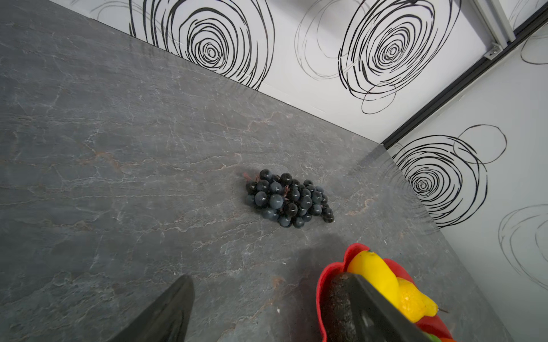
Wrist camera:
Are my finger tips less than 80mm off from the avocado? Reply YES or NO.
NO.
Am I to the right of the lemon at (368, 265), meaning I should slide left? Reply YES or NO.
NO.
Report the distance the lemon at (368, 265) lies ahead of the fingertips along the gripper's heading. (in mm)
Roughly 108mm.
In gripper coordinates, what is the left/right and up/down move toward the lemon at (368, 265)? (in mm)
Right: 124mm; down: 124mm.
